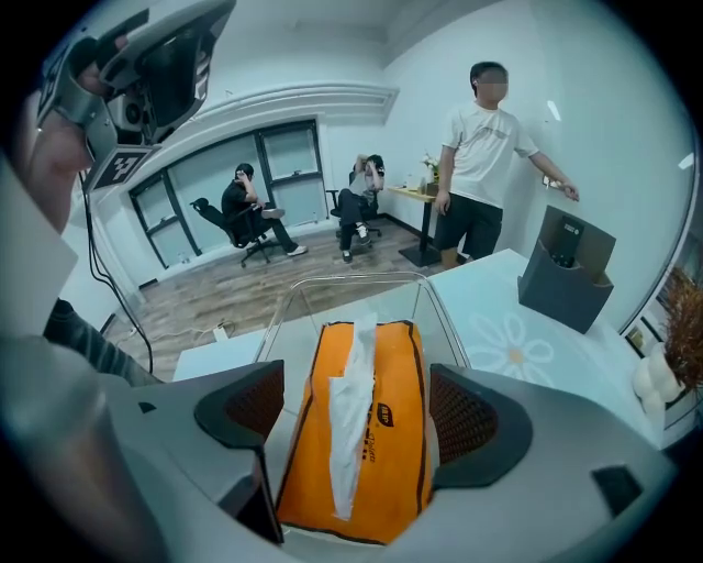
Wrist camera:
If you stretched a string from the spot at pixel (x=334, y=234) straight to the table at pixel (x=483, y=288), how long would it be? 246.7 centimetres
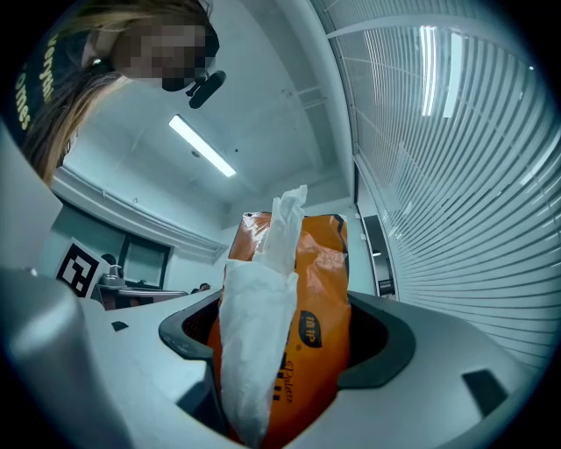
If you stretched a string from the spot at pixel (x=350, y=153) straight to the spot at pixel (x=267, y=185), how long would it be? 227.2 centimetres
